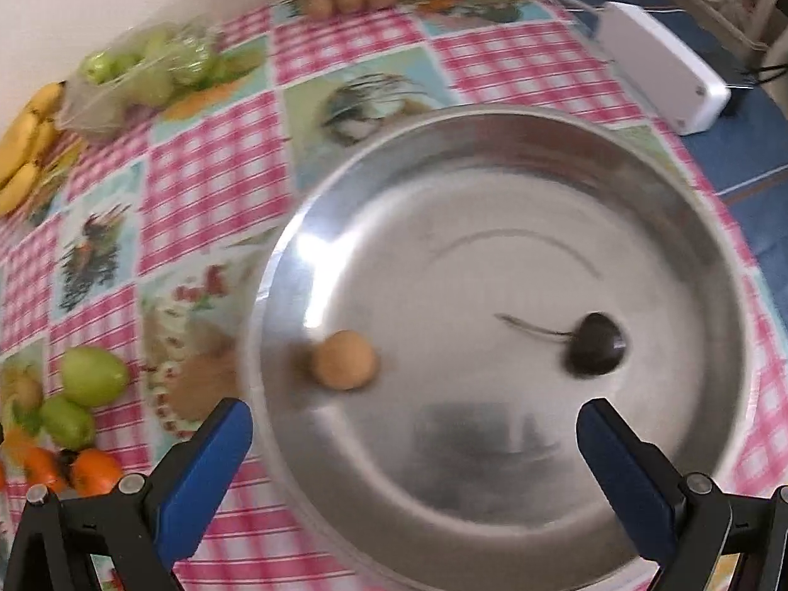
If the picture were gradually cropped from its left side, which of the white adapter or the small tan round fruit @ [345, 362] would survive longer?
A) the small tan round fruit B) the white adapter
B
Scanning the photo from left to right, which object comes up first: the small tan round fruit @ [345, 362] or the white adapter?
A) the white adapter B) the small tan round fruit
B
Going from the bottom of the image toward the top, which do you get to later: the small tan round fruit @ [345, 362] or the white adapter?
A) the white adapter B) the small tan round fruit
A
